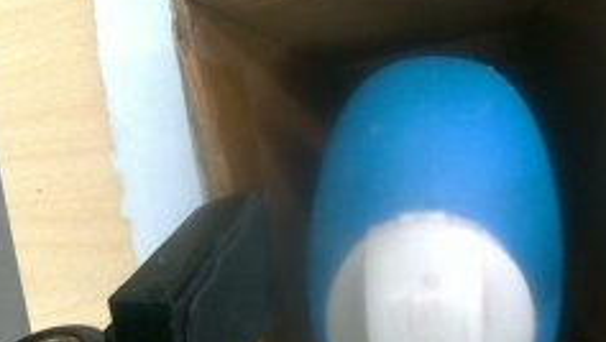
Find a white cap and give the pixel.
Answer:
[430,325]

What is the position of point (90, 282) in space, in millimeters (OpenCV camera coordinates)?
(-119, 64, 340)

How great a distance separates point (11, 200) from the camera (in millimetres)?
352

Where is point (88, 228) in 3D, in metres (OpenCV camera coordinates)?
(-0.120, 0.033, 0.338)

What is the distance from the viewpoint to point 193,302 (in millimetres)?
73

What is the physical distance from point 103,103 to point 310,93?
166 mm

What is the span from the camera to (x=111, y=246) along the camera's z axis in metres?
0.33

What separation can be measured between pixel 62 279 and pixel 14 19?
151mm

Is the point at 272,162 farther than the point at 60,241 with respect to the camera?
No

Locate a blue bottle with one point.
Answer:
(433, 187)

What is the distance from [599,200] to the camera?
0.14 meters

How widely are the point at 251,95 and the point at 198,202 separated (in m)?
0.17

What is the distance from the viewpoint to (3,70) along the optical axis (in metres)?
0.35

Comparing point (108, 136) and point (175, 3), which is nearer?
point (175, 3)

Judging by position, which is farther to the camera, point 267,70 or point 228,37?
point 267,70

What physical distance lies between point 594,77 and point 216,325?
0.371 ft

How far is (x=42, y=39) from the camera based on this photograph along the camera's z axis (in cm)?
34.1

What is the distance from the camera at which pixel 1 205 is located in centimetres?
110.6

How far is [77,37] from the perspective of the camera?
333mm
